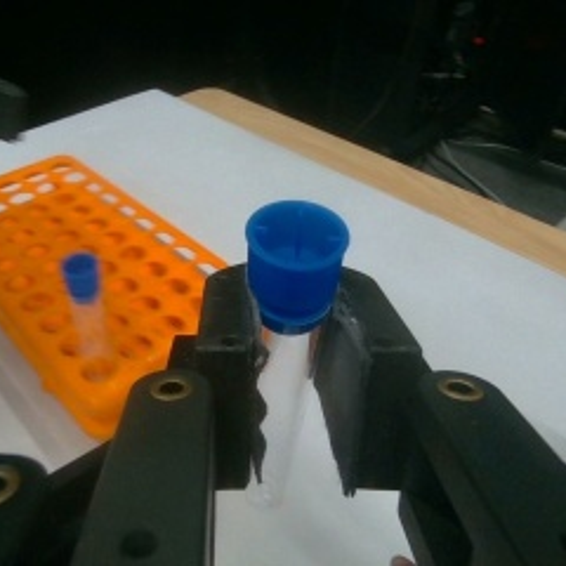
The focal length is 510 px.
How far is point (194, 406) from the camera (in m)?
0.063
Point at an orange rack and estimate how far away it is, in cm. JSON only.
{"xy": [50, 211], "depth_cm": 37.0}
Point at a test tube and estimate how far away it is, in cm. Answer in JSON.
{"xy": [81, 265], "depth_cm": 21.7}
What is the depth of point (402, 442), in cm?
7.6
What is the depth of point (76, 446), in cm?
28.0
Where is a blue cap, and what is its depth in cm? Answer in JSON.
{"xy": [295, 229], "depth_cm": 7.3}
